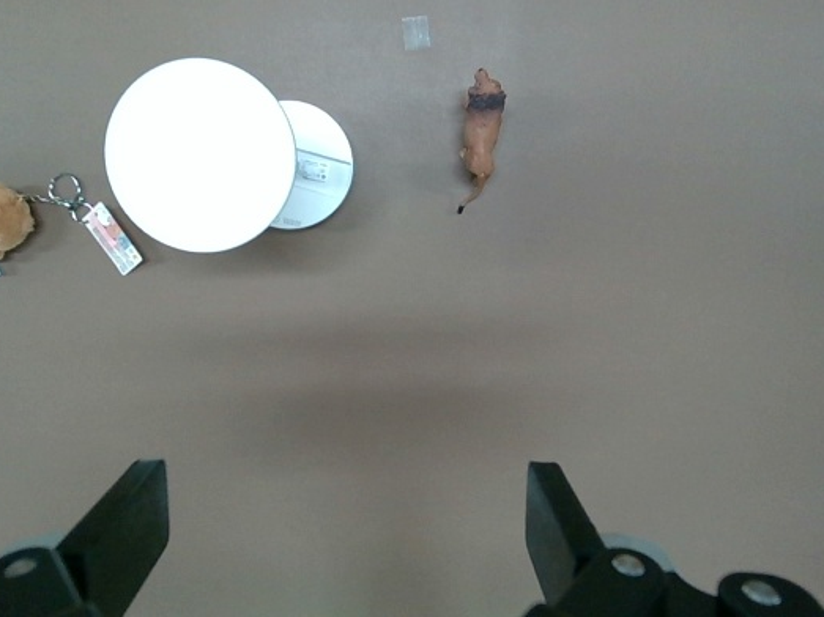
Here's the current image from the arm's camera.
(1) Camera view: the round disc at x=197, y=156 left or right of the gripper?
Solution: left
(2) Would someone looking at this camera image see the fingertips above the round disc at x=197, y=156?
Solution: no
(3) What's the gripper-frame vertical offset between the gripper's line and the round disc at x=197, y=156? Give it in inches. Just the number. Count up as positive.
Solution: 3.9
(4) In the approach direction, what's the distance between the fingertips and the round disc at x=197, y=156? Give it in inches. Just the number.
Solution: 8.5
